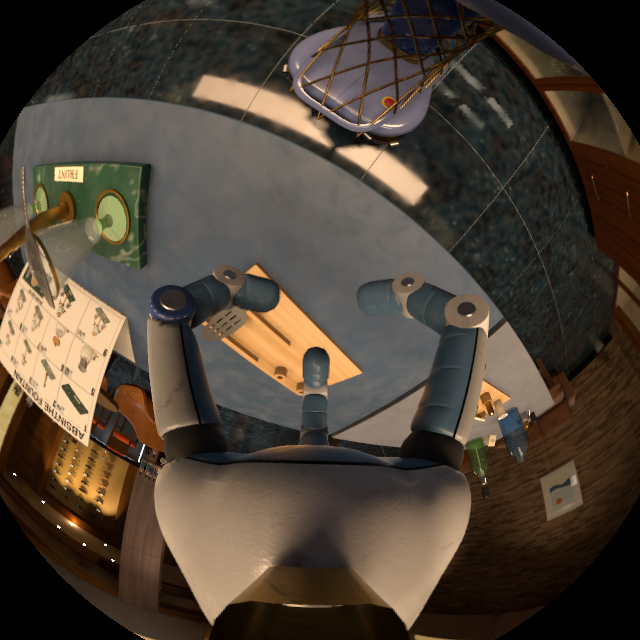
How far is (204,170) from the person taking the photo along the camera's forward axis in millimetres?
177

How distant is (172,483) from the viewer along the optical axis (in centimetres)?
2.9

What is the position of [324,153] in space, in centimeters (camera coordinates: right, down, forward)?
(1.9, -69.9, 73.8)

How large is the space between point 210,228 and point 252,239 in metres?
0.06

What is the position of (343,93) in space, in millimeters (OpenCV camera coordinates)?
(71, -682, 405)

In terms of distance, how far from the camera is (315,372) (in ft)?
0.45

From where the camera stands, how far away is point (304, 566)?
1.5 centimetres

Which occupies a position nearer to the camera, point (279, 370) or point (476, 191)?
point (279, 370)

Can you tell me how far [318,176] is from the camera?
0.19 m

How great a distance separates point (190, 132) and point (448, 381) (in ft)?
0.96

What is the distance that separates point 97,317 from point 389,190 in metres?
1.10

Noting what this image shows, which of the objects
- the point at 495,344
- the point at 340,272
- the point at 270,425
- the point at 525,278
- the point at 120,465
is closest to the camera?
the point at 340,272

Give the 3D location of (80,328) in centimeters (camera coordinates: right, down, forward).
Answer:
(-49.4, 1.8, 25.7)

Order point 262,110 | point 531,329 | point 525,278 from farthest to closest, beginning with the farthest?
point 531,329 > point 525,278 > point 262,110

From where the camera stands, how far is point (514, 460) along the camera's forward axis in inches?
90.92

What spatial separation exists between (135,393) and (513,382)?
2.57m

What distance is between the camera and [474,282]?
256 mm

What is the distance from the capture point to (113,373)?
2.19 metres

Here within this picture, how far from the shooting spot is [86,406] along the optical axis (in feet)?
0.77

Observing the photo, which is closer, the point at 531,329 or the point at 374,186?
the point at 374,186

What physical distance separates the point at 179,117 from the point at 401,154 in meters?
0.91

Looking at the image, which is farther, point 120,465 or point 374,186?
point 120,465

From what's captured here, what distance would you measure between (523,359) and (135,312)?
872mm
